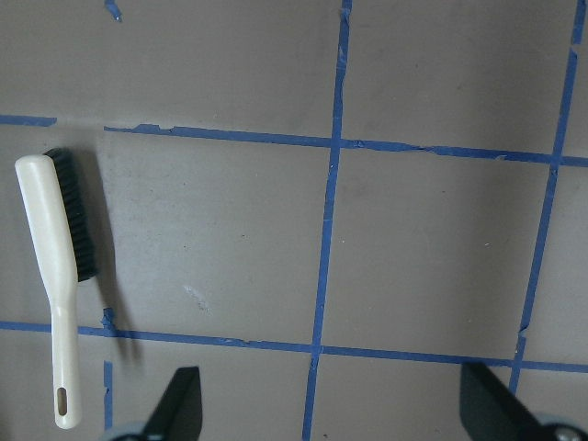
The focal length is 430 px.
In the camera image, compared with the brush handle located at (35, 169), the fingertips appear lower.
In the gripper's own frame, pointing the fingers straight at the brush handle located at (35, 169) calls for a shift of 26.6 cm to the left and 7.9 cm up.
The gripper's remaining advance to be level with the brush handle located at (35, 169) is 26.3 cm.
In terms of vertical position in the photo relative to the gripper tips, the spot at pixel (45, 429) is further down.
